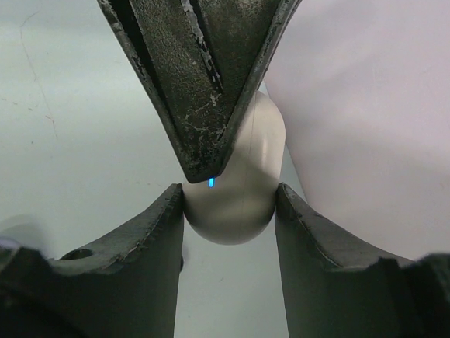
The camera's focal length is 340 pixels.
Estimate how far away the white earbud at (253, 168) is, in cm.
14.0
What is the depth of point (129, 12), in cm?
10.3
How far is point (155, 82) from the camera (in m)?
0.112
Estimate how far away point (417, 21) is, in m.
0.461
